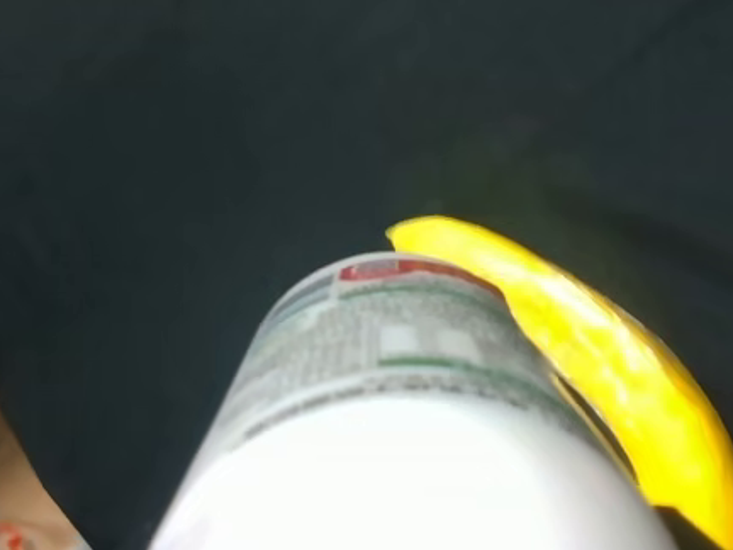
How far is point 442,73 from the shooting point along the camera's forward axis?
0.429 metres

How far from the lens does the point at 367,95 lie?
0.445 metres

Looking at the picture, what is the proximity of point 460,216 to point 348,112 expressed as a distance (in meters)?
0.072

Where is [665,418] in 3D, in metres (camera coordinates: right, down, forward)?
(0.100, 0.048, 0.345)

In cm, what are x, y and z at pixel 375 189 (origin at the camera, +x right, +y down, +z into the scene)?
(0.4, -3.6, 43.6)

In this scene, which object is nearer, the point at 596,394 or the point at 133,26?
the point at 596,394

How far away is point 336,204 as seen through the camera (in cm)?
44.5

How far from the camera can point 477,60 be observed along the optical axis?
0.423 metres

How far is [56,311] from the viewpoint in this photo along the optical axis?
51.0cm

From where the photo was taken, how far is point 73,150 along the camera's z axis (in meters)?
0.519

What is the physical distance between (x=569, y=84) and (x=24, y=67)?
0.962 feet

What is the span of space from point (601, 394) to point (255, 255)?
174 millimetres

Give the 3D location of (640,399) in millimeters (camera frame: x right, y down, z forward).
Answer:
(93, 42, 350)

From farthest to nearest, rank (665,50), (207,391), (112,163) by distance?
1. (112,163)
2. (207,391)
3. (665,50)

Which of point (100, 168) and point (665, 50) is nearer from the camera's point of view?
point (665, 50)

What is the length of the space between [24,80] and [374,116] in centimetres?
20.8

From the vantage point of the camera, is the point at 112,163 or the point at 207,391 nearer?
the point at 207,391

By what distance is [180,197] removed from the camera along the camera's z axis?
1.588ft

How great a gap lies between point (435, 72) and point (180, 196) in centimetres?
13.5

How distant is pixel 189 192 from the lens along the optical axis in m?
0.482

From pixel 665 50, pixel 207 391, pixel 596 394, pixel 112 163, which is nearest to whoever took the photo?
pixel 596 394

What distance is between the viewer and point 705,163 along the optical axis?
37.7 centimetres

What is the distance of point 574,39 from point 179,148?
0.191m
